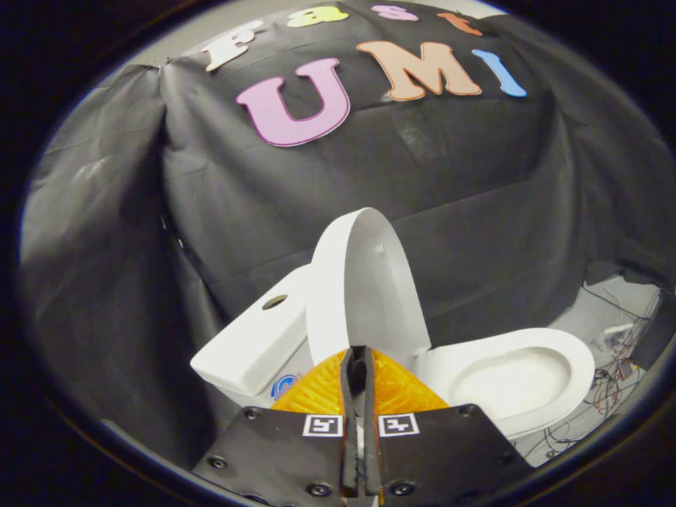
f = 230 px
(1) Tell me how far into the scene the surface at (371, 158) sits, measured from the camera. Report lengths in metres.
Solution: 0.565 metres
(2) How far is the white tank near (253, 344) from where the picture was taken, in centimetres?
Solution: 22.5 centimetres
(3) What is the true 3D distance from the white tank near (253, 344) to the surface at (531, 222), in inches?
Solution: 35.2 inches
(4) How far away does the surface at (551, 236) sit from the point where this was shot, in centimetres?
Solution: 59.5 centimetres
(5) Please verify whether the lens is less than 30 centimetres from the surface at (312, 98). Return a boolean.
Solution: false
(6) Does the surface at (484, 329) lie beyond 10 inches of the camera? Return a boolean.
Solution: true
